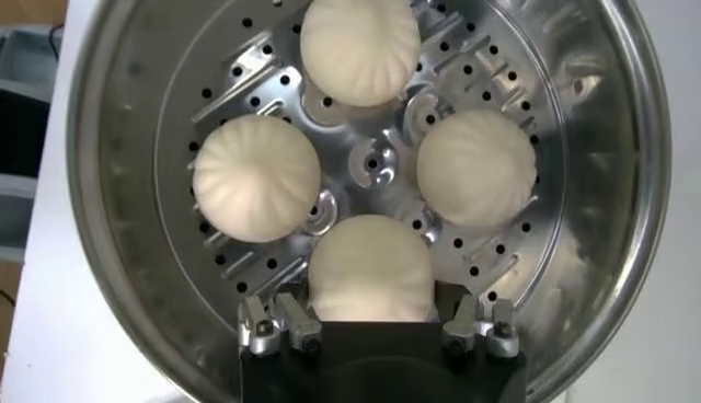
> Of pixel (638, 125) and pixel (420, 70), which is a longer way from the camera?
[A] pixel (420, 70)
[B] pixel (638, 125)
[A]
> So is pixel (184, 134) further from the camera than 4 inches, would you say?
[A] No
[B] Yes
[B]
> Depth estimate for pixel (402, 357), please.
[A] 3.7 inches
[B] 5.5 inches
[B]
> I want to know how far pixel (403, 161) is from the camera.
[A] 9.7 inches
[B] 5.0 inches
[A]
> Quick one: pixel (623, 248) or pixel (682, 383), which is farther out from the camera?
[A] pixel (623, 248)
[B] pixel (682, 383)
[B]
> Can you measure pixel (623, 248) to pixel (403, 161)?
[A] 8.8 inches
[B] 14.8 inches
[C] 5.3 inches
[C]
